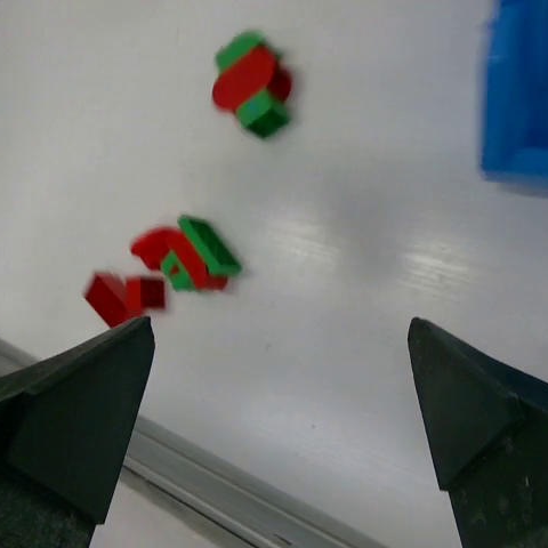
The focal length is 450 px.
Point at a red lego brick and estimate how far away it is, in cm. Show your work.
Location: (145, 290)
Edges: (127, 293), (164, 293)
Apparent size = 164 - 127 = 37 px
Actual size ≈ 3.4 cm
Distance = focal length * actual size / apparent size = 450 * 3.4 / 37 = 41.4 cm
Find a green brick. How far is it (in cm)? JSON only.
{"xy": [219, 259], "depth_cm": 37.4}
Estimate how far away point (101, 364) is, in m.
0.109
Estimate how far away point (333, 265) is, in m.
0.350
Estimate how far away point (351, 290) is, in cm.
34.2
